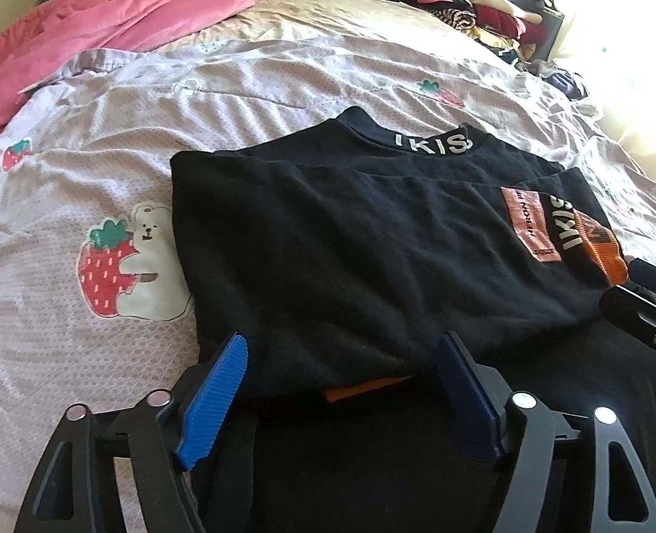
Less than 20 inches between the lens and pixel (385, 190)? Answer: Yes.
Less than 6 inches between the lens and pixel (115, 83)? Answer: No.
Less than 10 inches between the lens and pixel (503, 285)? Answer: Yes.
